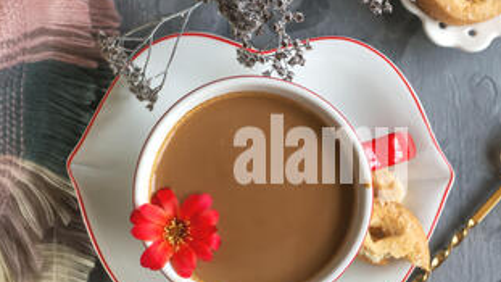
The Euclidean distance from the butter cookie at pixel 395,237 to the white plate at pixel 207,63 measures 11.1 cm.
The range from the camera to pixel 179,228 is 42.1 cm.
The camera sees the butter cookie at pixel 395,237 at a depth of 45.4 cm.
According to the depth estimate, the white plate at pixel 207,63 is 45.0 cm from the camera.
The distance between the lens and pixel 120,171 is 45.5 cm.
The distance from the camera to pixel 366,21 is 49.1 cm.
